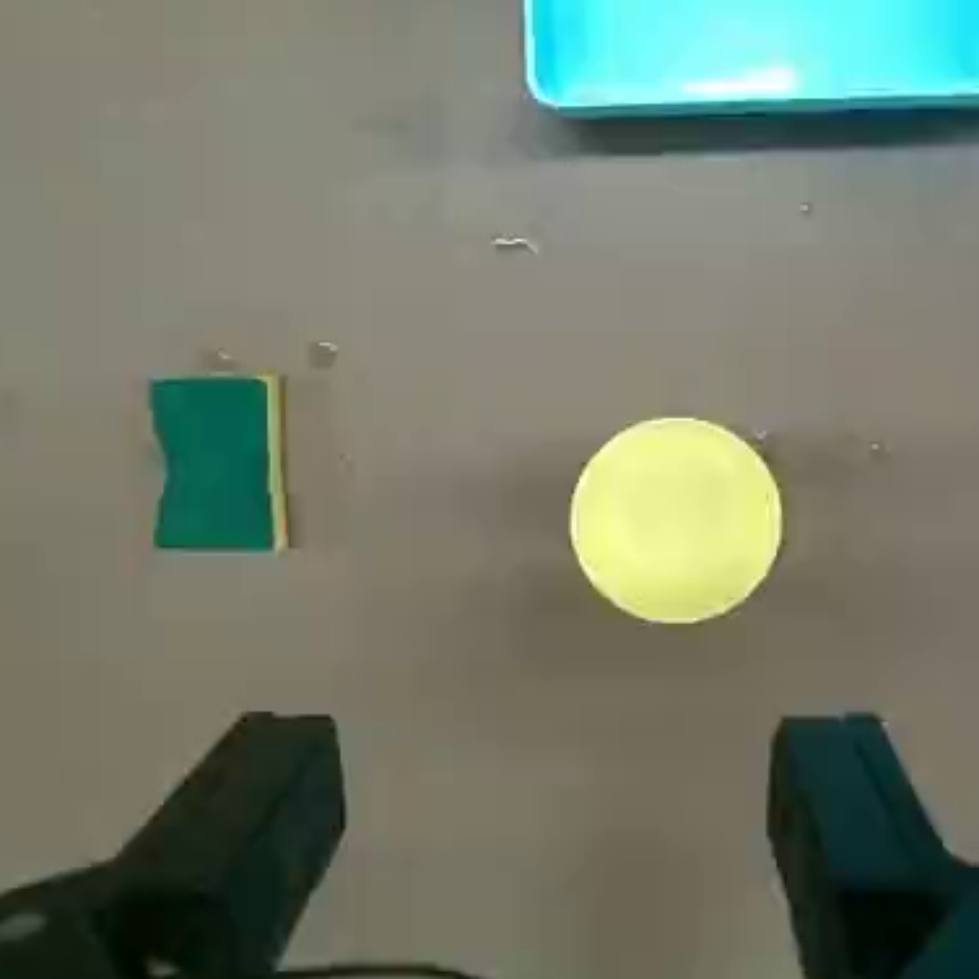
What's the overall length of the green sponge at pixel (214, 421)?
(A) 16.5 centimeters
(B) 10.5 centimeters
(B) 10.5 centimeters
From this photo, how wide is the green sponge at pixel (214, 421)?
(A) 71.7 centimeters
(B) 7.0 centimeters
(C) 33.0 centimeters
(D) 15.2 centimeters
(B) 7.0 centimeters
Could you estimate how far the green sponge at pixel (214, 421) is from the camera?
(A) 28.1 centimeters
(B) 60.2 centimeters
(B) 60.2 centimeters
